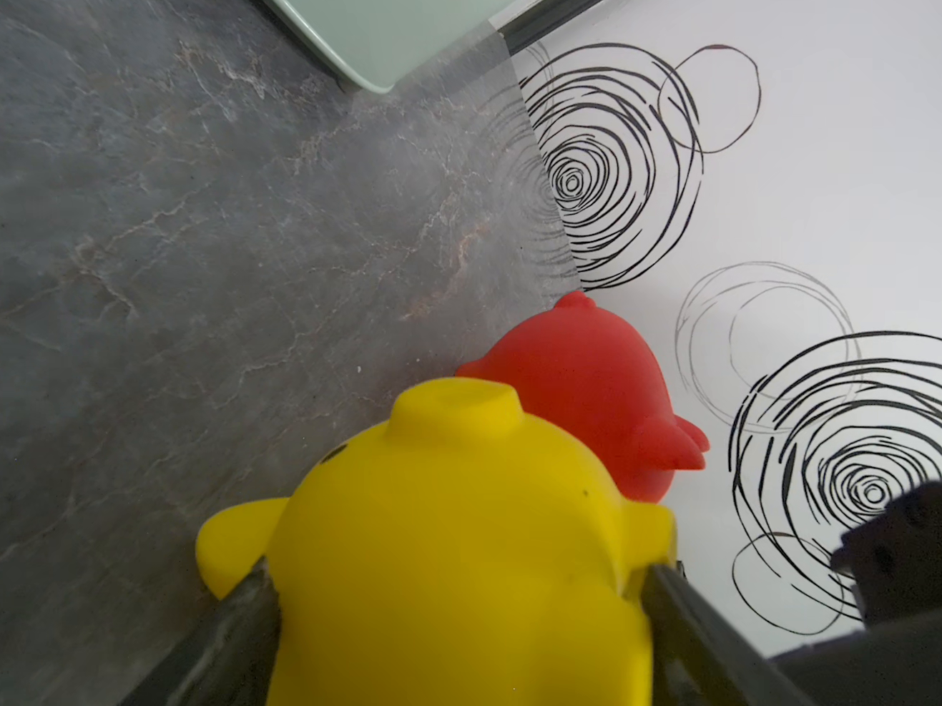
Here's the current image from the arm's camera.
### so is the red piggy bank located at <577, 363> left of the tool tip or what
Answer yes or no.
No

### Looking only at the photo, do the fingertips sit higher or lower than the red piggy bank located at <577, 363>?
Lower

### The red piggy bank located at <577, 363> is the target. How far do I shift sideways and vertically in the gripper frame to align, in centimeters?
Right: 6 cm, down: 4 cm

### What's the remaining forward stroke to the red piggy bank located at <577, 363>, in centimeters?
14 cm

